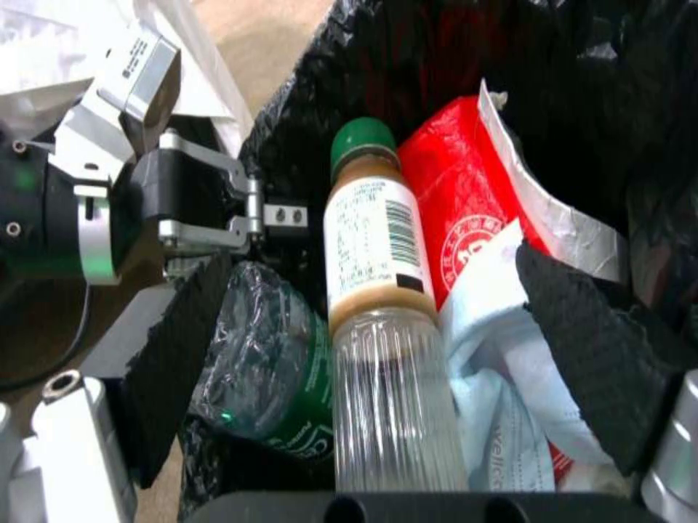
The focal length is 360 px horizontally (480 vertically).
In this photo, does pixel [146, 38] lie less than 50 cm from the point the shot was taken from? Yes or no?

Yes.

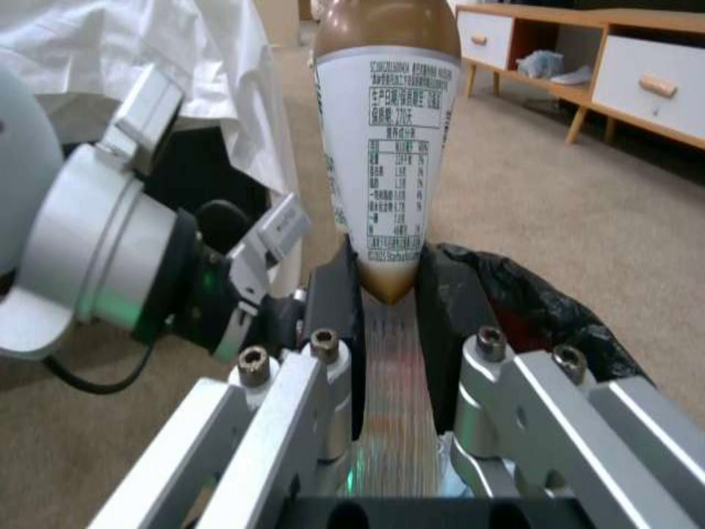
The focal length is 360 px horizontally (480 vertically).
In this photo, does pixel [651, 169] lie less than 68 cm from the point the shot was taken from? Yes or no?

No.

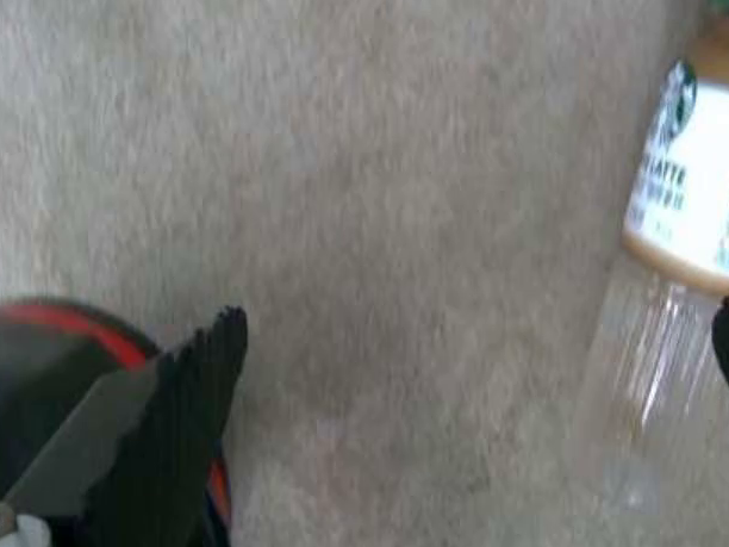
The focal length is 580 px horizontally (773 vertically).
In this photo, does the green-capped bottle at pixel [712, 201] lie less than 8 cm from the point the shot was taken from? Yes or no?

No.

